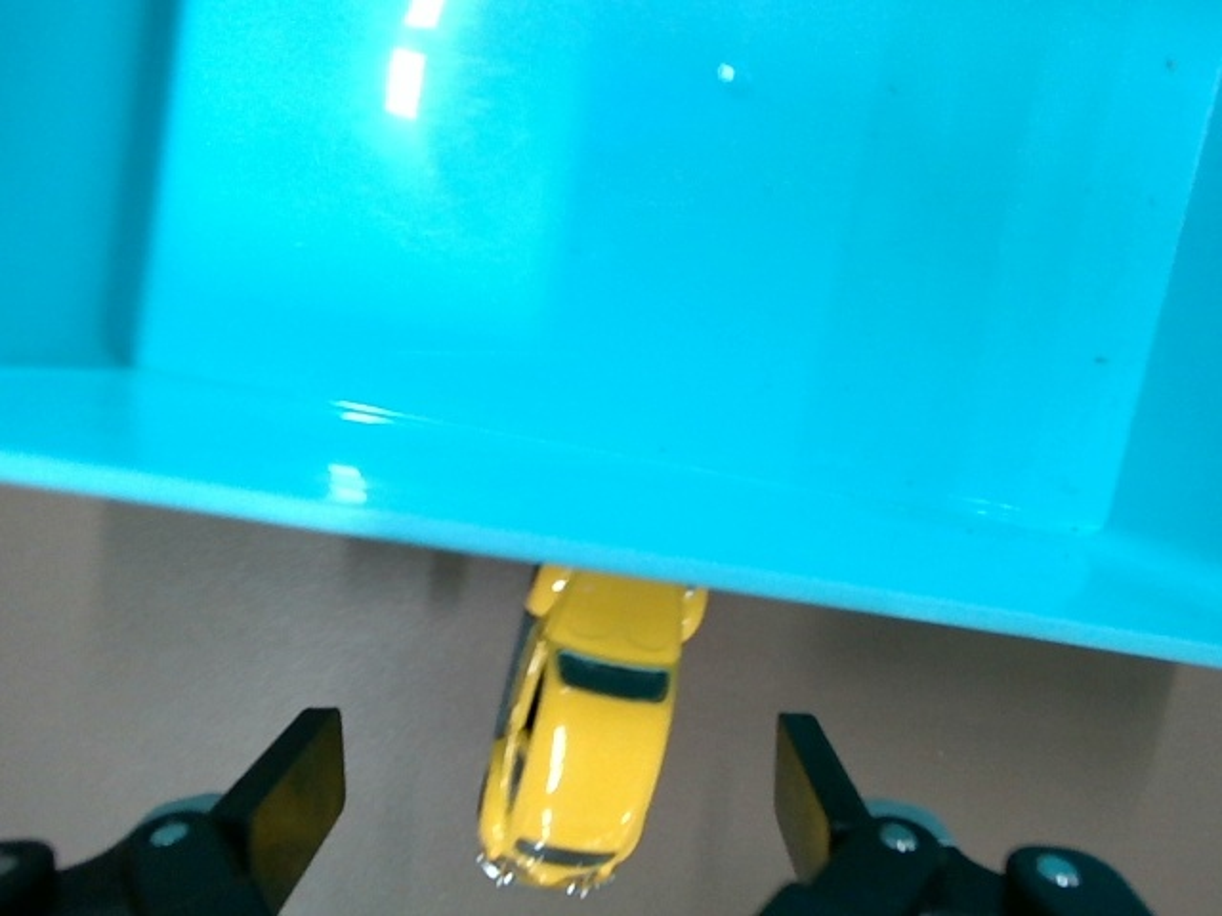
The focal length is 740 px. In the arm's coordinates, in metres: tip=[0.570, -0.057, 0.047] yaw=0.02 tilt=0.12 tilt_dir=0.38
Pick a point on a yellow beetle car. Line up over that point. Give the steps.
Yellow beetle car: at (587, 705)
Going straight down, the gripper lands at: (562, 691)
Error right in the picture ~ 0.006 m
Error up in the picture ~ -0.004 m
Picture right, in the arm's axes = (cos(yaw), sin(yaw)) = (cos(0.02), sin(0.02)) = (1.000, 0.020)
Picture up, in the arm's axes = (-sin(yaw), cos(yaw)) = (-0.020, 1.000)
Move = error right * picture right + error up * picture up = 0.006 * (1.000, 0.020) + (-0.004) * (-0.020, 1.000) = (0.006, -0.004) m
Goal = tip + move = (0.570, -0.057) + (0.006, -0.004) = (0.576, -0.061) m
Length of the move = sqrt(0.006**2 + (-0.004)**2) = 0.007 m
Lined up already (within 0.02 m)? 0.007 < 0.02, so yes
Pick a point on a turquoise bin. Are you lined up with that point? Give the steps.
Turquoise bin: at (821, 304)
Going straight down, the gripper lands at: (562, 691)
Error right in the picture ~ 0.079 m
Error up in the picture ~ 0.101 m
Picture right, in the arm's axes = (cos(yaw), sin(yaw)) = (cos(0.02), sin(0.02)) = (1.000, 0.020)
Picture up, in the arm's axes = (-sin(yaw), cos(yaw)) = (-0.020, 1.000)
Move = error right * picture right + error up * picture up = 0.079 * (1.000, 0.020) + 0.101 * (-0.020, 1.000) = (0.077, 0.103) m
Goal = tip + move = (0.570, -0.057) + (0.077, 0.103) = (0.647, 0.046) m
Length of the move = sqrt(0.077**2 + 0.103**2) = 0.129 m
Lined up (within 0.02 m)? 0.129 >= 0.02, so no
